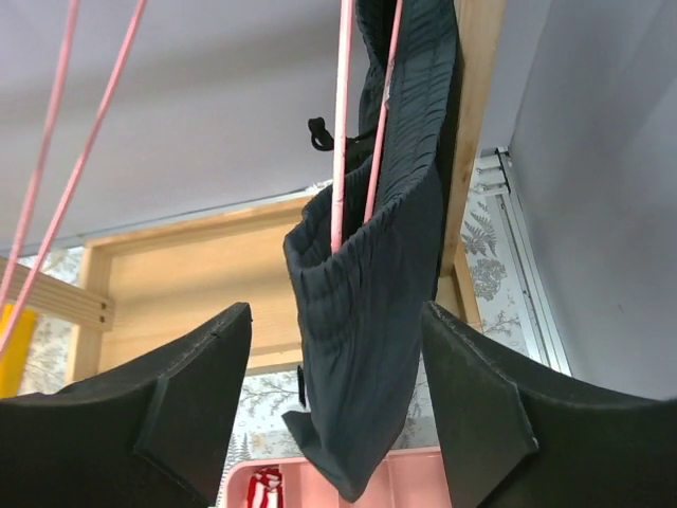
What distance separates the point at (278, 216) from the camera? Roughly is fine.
63 centimeters or so.

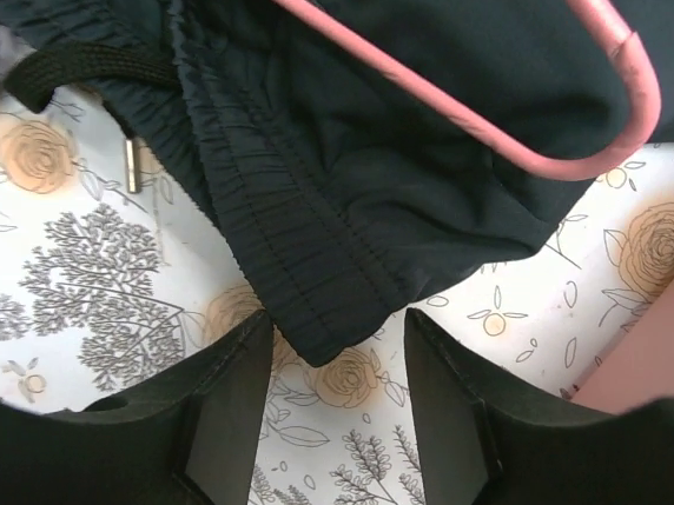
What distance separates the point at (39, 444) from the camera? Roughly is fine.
4 centimeters or so.

